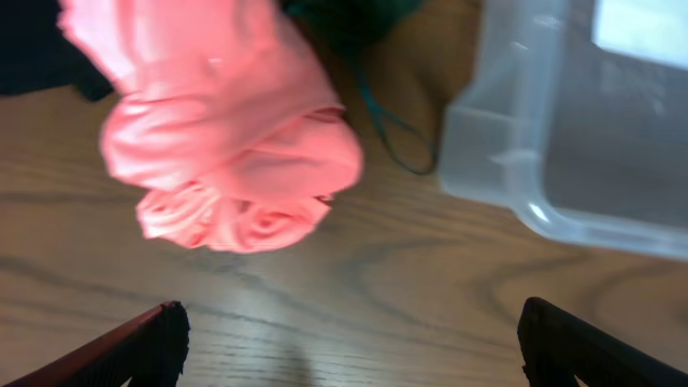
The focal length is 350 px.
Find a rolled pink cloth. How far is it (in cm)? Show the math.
Location: (232, 118)
Edge pixels: (101, 147), (325, 72)
Apparent span = √((325 - 101)² + (147 - 72)²) = 236 px
Physical span ≈ 14.2 cm
Distance = focal length · physical span / apparent span = 350 · 14.2 / 236 = 21.1 cm
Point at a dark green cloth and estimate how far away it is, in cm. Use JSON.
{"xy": [355, 22], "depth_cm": 22.3}
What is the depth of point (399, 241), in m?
0.272
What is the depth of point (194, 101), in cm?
20.5
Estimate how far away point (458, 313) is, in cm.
28.0
